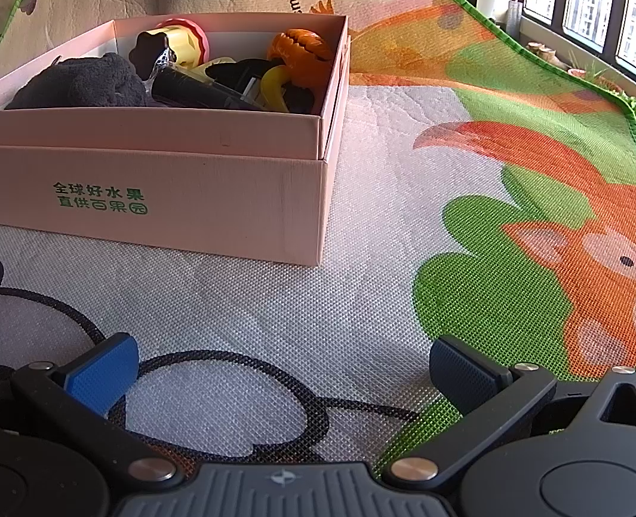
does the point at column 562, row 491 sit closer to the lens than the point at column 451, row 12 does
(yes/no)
yes
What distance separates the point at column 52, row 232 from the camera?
It's about 19.8 cm away.
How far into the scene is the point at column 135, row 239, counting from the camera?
19.3 cm or so.
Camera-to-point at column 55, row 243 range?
About 19.3 cm.
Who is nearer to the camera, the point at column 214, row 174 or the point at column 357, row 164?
The point at column 214, row 174 is in front.
